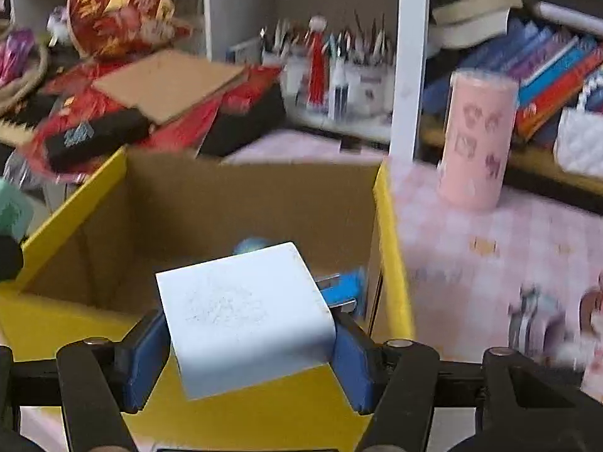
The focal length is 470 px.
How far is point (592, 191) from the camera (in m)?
0.54
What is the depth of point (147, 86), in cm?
80.0
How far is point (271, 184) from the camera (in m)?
0.41
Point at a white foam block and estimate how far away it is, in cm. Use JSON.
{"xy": [281, 319], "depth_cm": 12.3}
